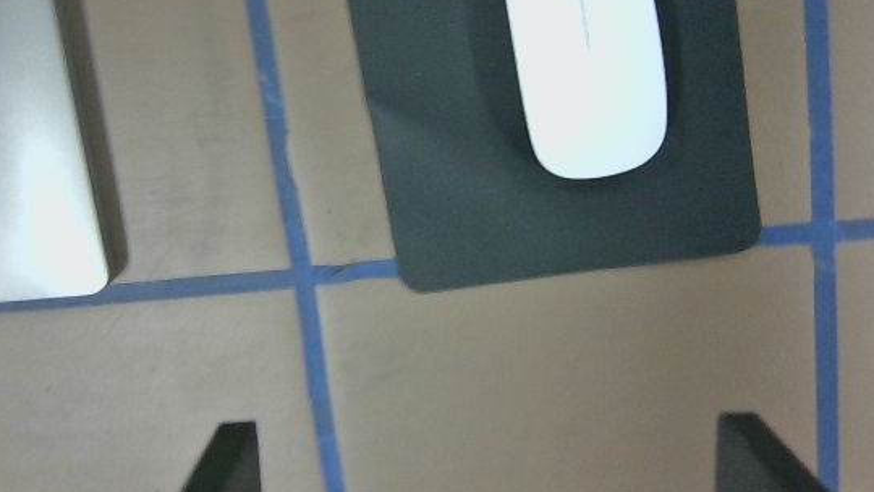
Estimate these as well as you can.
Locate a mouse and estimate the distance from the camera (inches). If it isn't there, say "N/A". (588, 42), 12 inches
